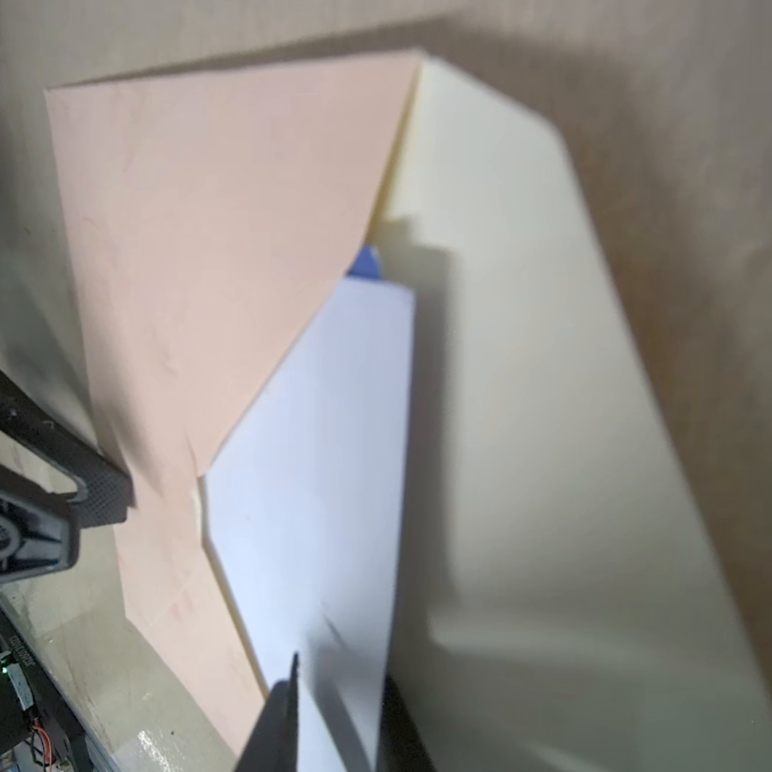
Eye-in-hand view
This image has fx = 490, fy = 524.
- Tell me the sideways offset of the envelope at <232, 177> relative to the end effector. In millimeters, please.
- 14 millimeters to the left
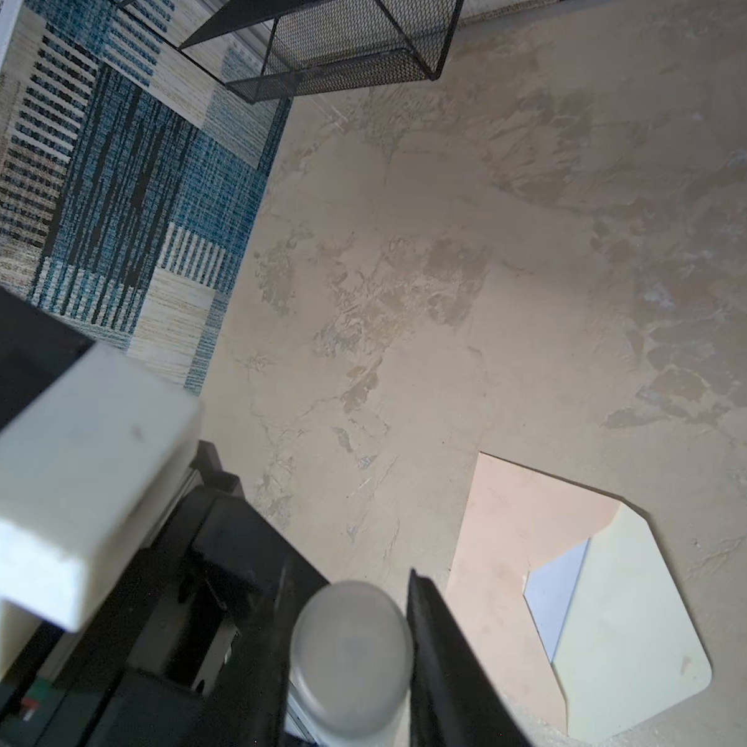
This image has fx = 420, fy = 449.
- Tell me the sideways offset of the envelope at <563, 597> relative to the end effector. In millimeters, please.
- 162 millimeters to the right
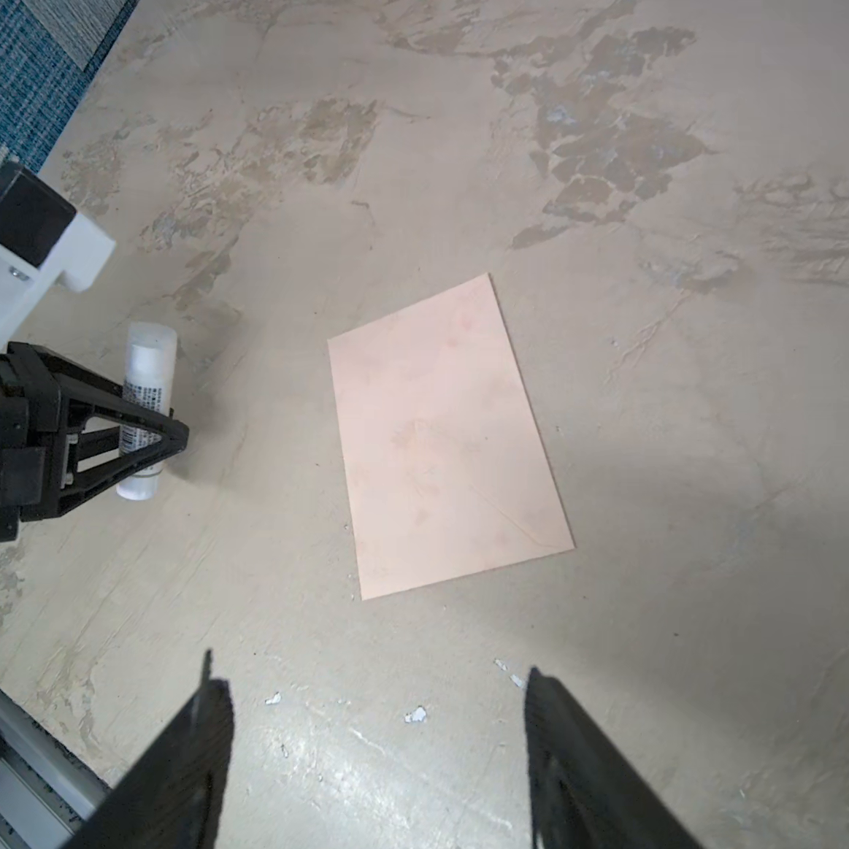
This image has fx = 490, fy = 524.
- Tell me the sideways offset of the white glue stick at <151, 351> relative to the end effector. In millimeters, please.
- 124 millimeters to the left
